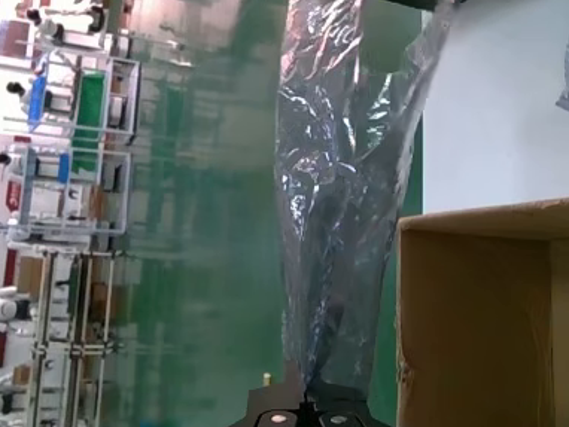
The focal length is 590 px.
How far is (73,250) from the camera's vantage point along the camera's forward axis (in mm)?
5911

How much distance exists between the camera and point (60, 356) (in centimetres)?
607.6

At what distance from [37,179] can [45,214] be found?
40.4 centimetres

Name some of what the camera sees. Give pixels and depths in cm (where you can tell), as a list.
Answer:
- box (551, 335): 49.9 cm
- bag (352, 153)

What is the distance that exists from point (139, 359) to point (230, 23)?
311.7 centimetres

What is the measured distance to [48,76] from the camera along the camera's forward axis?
577.3 centimetres

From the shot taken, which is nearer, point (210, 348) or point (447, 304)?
point (447, 304)

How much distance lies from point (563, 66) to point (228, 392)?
3.188m

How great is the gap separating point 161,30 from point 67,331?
10.430 feet

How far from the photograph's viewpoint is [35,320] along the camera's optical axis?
19.762ft

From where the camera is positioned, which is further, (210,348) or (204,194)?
(204,194)

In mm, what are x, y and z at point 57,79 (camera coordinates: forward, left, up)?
(5855, 2325, 1370)

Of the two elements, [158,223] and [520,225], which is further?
[158,223]

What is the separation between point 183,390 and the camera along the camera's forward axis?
4.177 meters

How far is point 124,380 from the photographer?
19.095 feet

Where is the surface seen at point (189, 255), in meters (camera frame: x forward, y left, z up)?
(4.343, 0.697, -0.302)

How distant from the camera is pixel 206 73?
14.229 ft

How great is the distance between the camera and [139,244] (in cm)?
582.5
